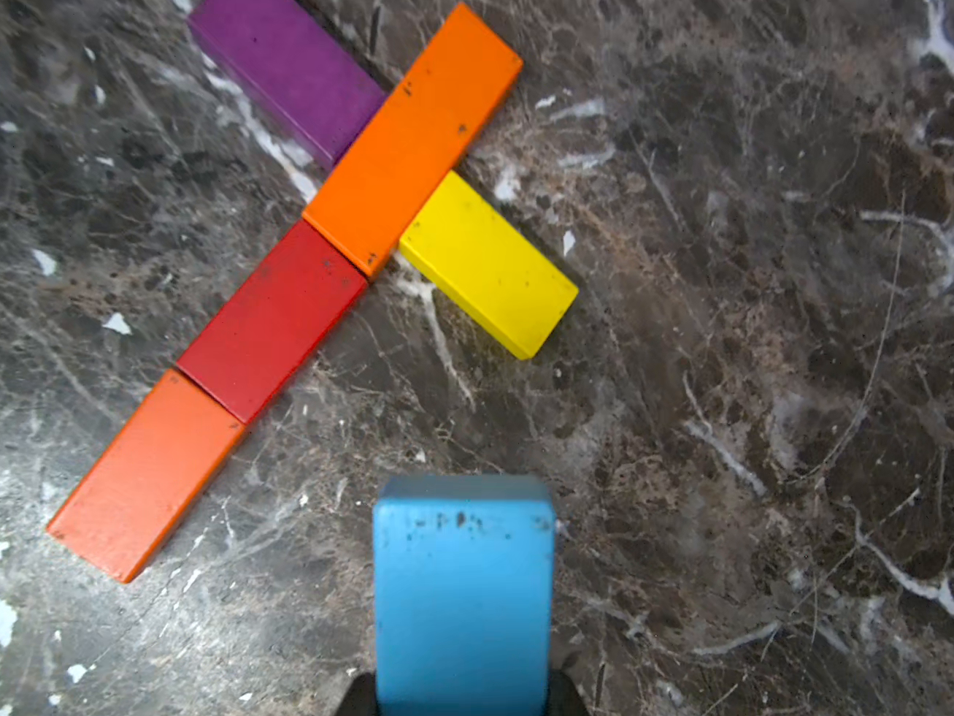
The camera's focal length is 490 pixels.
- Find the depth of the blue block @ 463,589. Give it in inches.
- It's 3.1 in away.
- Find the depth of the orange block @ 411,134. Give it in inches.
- It's 6.5 in away.
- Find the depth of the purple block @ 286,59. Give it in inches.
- It's 6.2 in away.
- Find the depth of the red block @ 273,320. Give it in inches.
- It's 6.3 in away.
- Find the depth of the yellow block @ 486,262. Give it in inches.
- It's 6.8 in away.
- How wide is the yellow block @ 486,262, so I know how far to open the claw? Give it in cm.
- I'd say 3.2 cm.
